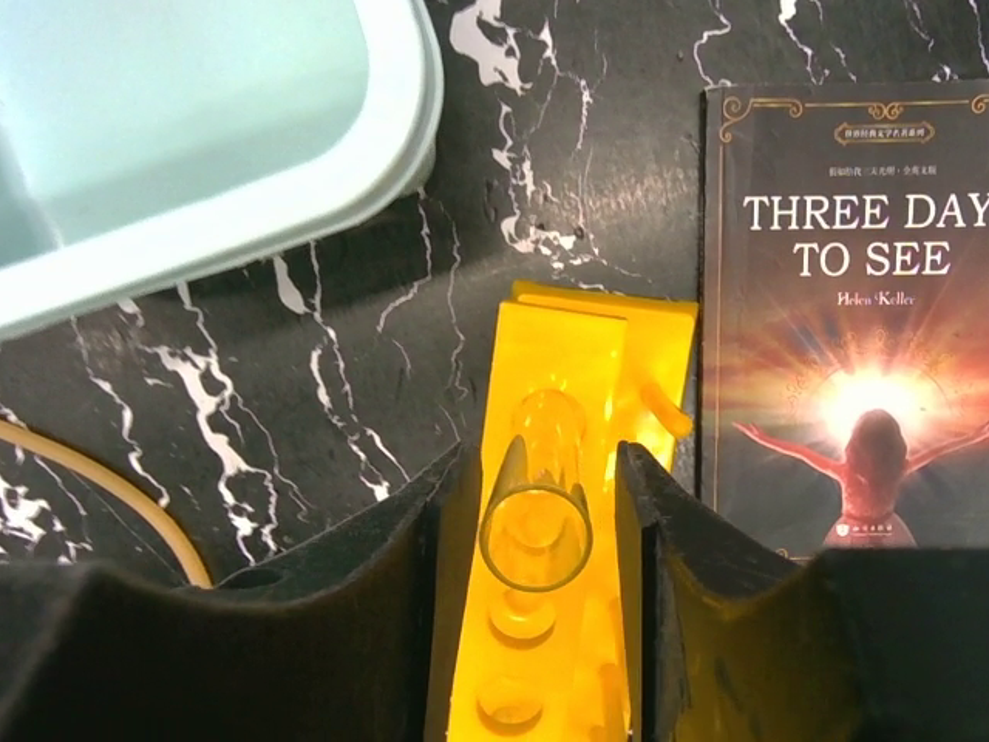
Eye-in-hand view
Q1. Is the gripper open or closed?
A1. The gripper is open, with its jaws apart on either side of a clear tube.

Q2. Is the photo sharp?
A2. Mostly, but slightly soft and grainy

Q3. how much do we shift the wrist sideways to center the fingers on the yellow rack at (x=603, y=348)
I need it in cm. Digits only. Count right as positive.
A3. 1.6

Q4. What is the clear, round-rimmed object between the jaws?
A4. It looks like a clear tube with an open end.

